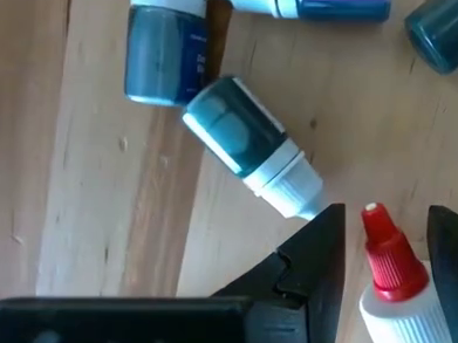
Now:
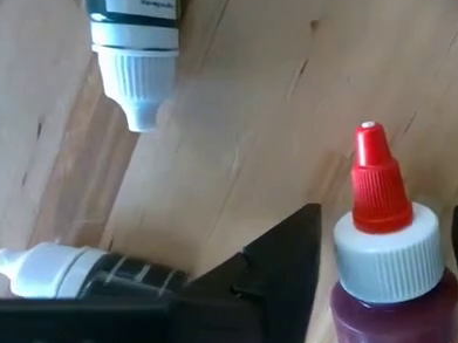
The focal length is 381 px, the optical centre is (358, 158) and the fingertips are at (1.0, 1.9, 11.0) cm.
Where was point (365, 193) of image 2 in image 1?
[379, 267]
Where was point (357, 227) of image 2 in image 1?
[378, 297]
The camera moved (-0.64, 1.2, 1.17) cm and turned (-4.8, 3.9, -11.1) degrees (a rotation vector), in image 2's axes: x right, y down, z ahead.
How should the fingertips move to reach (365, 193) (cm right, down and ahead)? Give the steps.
Same point in image 1: (379, 267)
Lens distortion: small
Corrected for the turn = (379, 267) rotated by (4.8, -3.9, 11.1) degrees = (335, 233)
Shift in y = 233 - 193 = 40 px
Pixels from centre = 233 - 158 = 75 px
Depth = (focal length · move down - pixels from centre · move ahead) / shift = (381 · 1.2 - 75 · 1.17) / 40 = (457.2 - 87.75) / 40 = 369.45 / 40 = 9.2 cm
Right of the camera = (x - centre x) · depth / focal length = (365 - 358) · 9.2 / 381 = 0.2 cm
Down from the camera = (y - centre y) · depth / focal length = (193 - 158) · 9.2 / 381 = 0.8 cm
From the fingertips = (right, down, depth) - fingertips = (0.2, 0.8, 9.2) - (1.0, 1.9, 11.0) = (-0.8, -1.1, -1.8) cm
If I closed now, would that point be between the fingertips? maybe
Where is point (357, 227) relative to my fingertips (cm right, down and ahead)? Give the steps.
Same point in image 1: (378, 297)
Lens distortion: small
Corrected for the turn = (378, 297) rotated by (4.8, -3.9, 11.1) degrees = (329, 261)
Shift in y = 261 - 227 = 34 px
Pixels from centre = 261 - 158 = 103 px
Depth = (focal length · move down - pixels from centre · move ahead) / shift = (381 · 1.2 - 103 · 1.17) / 34 = (457.2 - 120.51) / 34 = 336.69 / 34 = 9.9 cm
Right of the camera = (x - centre x) · depth / focal length = (357 - 358) · 9.9 / 381 = 0.0 cm
Down from the camera = (y - centre y) · depth / focal length = (227 - 158) · 9.9 / 381 = 1.8 cm
From the fingertips = (right, down, depth) - fingertips = (0.0, 1.8, 9.9) - (1.0, 1.9, 11.0) = (-1.0, -0.1, -1.1) cm
If I closed now, would that point be between the fingertips? yes
